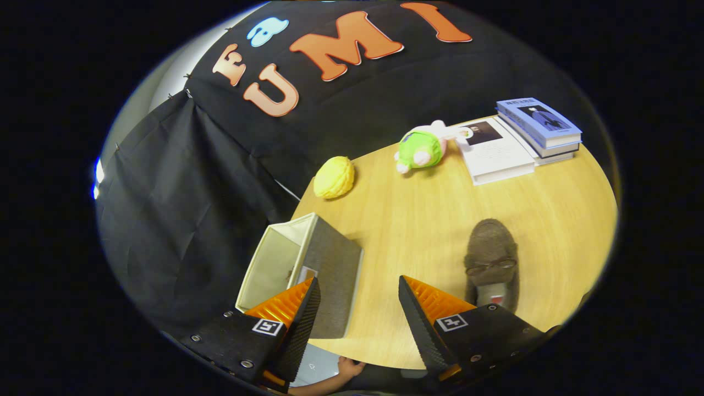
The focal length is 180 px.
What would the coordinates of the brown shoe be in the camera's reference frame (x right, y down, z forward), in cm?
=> (17.9, 7.5, 18.1)
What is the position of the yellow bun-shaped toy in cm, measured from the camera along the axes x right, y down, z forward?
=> (-7.6, -9.1, 56.9)
